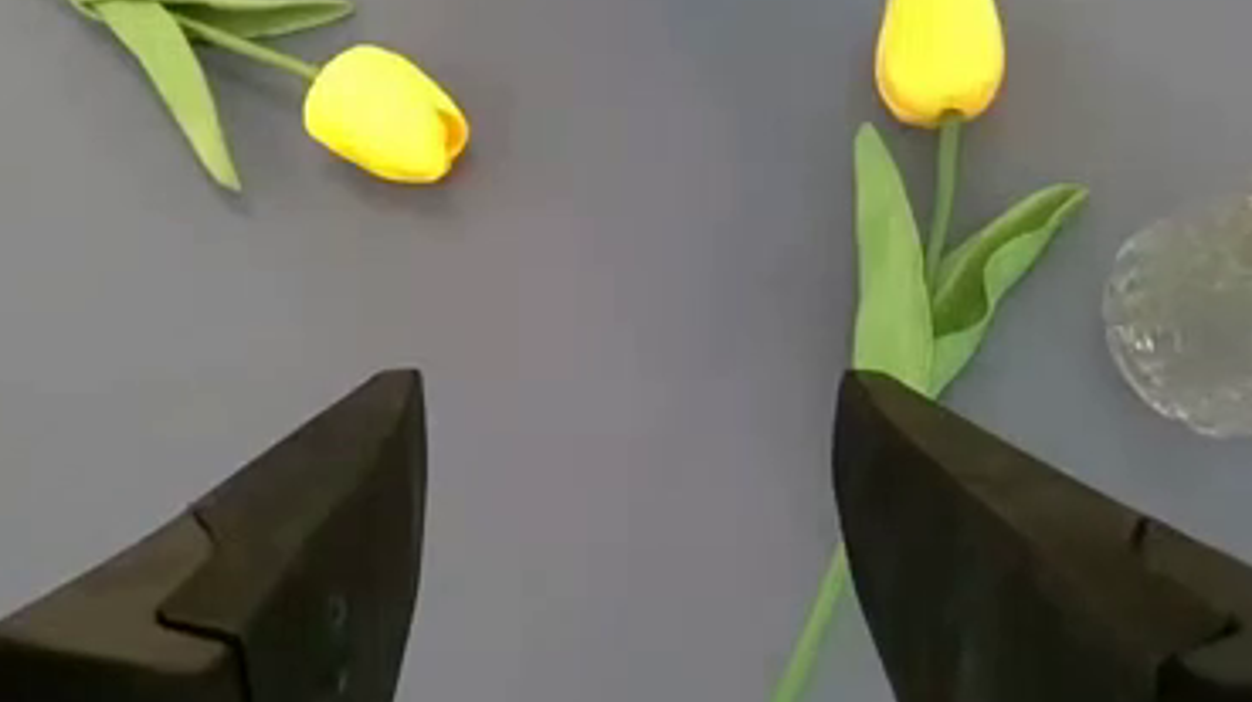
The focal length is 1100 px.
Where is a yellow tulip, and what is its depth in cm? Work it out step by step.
Location: (944, 39)
Opposite edges: (877, 39), (1002, 39)
Size in pixels = 1002 - 877 = 125 px
Real size ≈ 3.2 cm
Distance from the camera = focal length × real size / size in pixels = 1100 × 3.2 / 125 = 28.2 cm
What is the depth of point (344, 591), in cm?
7.7
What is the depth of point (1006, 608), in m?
0.075
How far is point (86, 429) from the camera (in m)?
0.301
